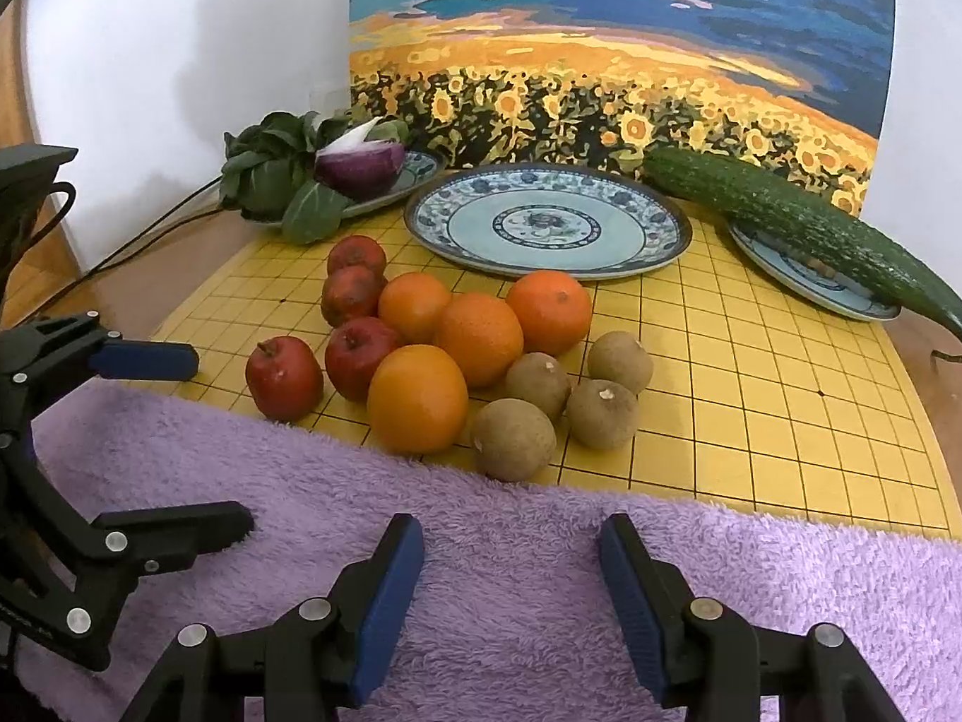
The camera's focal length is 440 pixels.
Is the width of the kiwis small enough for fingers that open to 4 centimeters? Yes.
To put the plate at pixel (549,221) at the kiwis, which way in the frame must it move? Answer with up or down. Down.
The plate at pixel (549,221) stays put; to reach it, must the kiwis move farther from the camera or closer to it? Farther.
